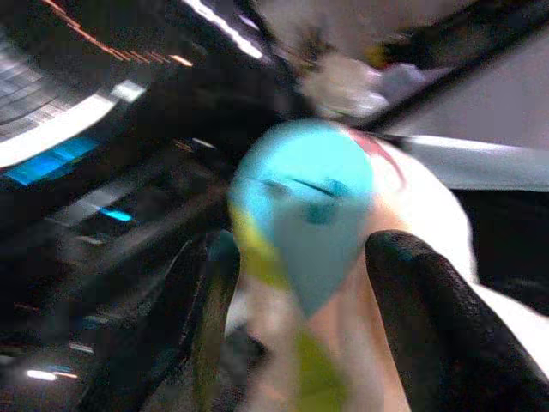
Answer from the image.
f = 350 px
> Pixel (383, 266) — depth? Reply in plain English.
Pixel (383, 266) lies at roughly 94 mm from the camera.
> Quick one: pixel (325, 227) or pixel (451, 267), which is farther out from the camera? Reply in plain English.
Of pixel (451, 267) and pixel (325, 227), the one farther from the camera is pixel (325, 227).
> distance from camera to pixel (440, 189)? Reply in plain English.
The camera sees pixel (440, 189) at a depth of 135 mm.
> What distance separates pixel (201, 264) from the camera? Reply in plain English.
The camera is separated from pixel (201, 264) by 77 mm.
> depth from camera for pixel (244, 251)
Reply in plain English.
Judging by eye, pixel (244, 251) is 113 mm from the camera.
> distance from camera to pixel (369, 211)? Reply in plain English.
Looking through the camera, pixel (369, 211) is about 109 mm away.
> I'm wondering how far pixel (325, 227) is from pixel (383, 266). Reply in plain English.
The actual distance between pixel (383, 266) and pixel (325, 227) is close to 22 mm.
